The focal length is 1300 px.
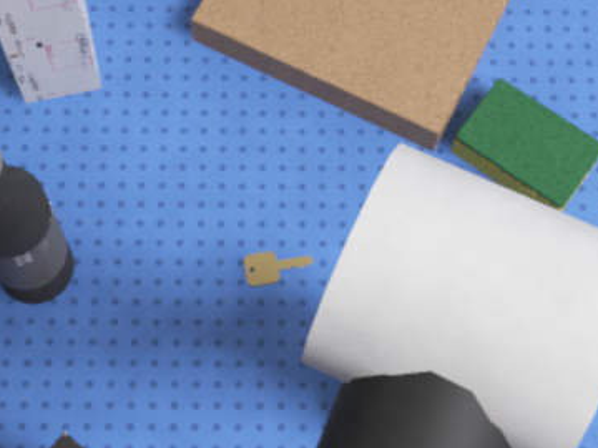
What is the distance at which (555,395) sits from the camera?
405 mm

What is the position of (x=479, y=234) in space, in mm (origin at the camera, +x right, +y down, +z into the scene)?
(57, 3, 414)

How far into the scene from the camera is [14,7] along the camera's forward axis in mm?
910

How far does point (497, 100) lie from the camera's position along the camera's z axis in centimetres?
102.8

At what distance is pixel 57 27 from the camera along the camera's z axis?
3.117 feet

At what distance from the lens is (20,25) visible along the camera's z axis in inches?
36.84

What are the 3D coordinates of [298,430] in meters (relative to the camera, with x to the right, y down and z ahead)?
(-0.001, 0.152, 0.972)

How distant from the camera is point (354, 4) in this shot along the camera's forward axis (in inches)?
41.24

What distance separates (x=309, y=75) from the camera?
1028 mm

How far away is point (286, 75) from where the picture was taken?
3.443 feet

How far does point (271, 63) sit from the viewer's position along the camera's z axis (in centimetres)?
104.3
